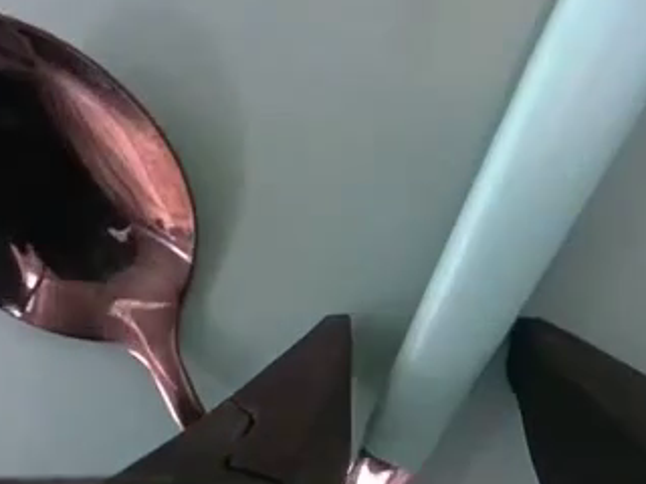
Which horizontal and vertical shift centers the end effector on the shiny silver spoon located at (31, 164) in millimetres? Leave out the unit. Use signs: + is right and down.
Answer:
[-62, -31]
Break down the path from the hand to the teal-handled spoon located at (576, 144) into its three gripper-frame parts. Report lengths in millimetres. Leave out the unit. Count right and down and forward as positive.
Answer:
[17, -36, -10]
